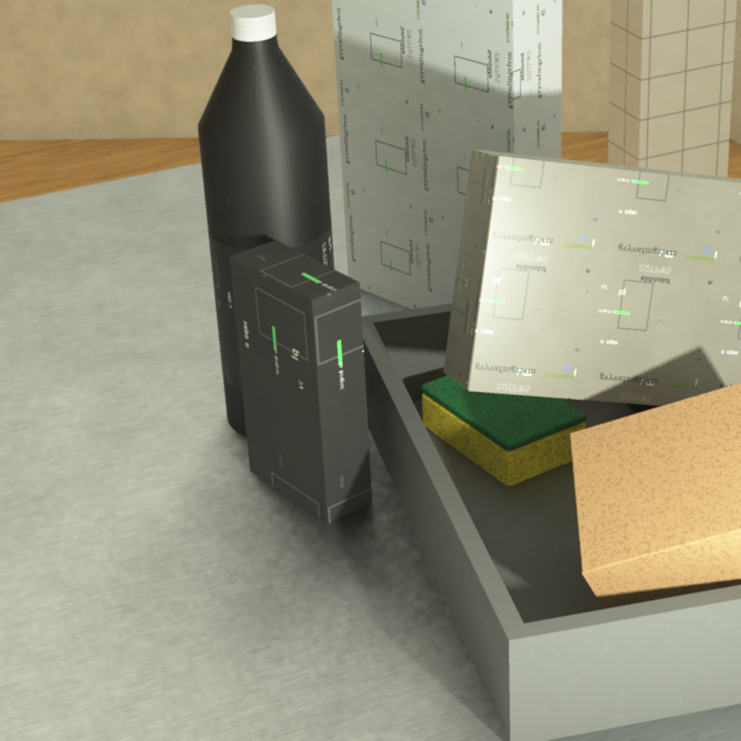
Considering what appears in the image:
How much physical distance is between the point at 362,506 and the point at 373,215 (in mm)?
333

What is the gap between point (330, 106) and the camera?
4.107 metres

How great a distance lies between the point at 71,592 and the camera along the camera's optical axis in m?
1.143

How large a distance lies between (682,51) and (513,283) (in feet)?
4.579

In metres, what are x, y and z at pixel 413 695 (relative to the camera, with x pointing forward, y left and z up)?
(1.036, -0.025, -0.191)

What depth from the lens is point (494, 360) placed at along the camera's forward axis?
1.120 meters

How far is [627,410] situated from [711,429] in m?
0.267

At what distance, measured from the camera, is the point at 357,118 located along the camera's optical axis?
1429 millimetres

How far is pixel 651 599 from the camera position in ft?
3.374

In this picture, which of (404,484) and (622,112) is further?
(622,112)

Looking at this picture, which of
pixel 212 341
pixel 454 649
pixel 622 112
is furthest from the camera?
pixel 622 112

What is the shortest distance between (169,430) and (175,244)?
0.335m

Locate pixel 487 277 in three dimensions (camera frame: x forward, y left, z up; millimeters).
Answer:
(1109, -74, 58)

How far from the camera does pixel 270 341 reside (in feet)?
3.851

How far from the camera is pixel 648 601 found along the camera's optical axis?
1.029 m

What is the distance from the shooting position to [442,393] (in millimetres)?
1270

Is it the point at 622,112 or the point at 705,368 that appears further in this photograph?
the point at 622,112
